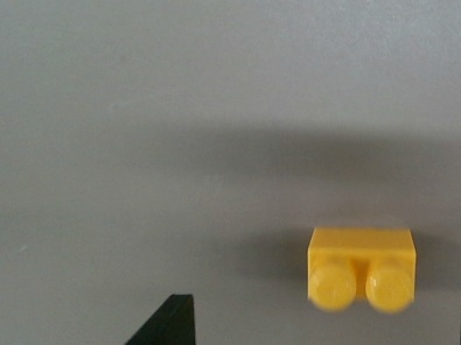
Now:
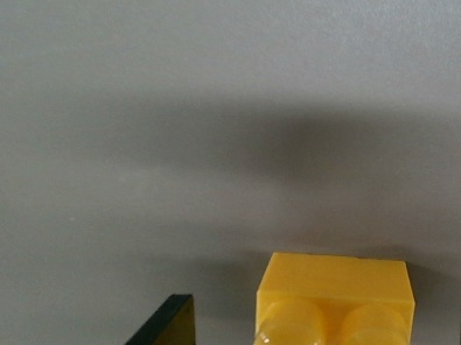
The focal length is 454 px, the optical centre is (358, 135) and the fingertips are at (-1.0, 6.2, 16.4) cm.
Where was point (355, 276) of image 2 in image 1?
[374, 240]
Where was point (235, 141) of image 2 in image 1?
[285, 154]
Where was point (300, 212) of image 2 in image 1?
[334, 201]
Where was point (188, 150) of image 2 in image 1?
[252, 162]
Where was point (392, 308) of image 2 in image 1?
[401, 258]
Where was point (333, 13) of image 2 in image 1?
[347, 56]
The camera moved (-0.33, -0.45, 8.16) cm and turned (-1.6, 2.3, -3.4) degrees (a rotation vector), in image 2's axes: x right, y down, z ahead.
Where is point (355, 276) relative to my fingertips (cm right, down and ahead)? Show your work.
Match in image 1: (374, 240)
Lens distortion: small
Without the rotation = (374, 240) rotated by (1.6, -2.3, 3.4) degrees = (350, 227)
Disparity in y = 227 − 276 = -49 px
Pixels from centre = 227 − 135 = 92 px
Depth = (focal length × move down − pixels from centre × move ahead) ÷ disparity = (454 × (-0.45) − 92 × 8.16) ÷ (-49) = (-204.3 − 750.72) ÷ (-49) = -955.02 ÷ (-49) = 19.5 cm
Right of the camera = (x − centre x) × depth ÷ focal length = (355 − 358) × 19.5 ÷ 454 = -0.1 cm
Down from the camera = (y − centre y) × depth ÷ focal length = (276 − 135) × 19.5 ÷ 454 = 6.1 cm
From the fingertips = (right, down, depth) − fingertips = (-0.1, 6.1, 19.5) − (-1.0, 6.2, 16.4) = (0.9, -0.1, 3.1) cm
Is that point where the fingertips would close? no
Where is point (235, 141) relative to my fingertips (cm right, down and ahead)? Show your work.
Match in image 1: (285, 154)
Lens distortion: small
Without the rotation = (285, 154) rotated by (1.6, -2.3, 3.4) degrees = (266, 136)
Disparity in x = 266 − 235 = 31 px
Pixels from centre = 266 − 358 = -92 px
Depth = (focal length × move right − pixels from centre × move ahead) ÷ disparity = (454 × (-0.33) − (-92) × 8.16) ÷ 31 = (-149.82 − (-750.72)) ÷ 31 = 600.9 ÷ 31 = 19.4 cm
Right of the camera = (x − centre x) × depth ÷ focal length = (235 − 358) × 19.4 ÷ 454 = -5.3 cm
Down from the camera = (y − centre y) × depth ÷ focal length = (141 − 135) × 19.4 ÷ 454 = 0.3 cm
From the fingertips = (right, down, depth) − fingertips = (-5.3, 0.3, 19.4) − (-1.0, 6.2, 16.4) = (-4.3, -5.9, 3.0) cm
Is that point where the fingertips would close? no
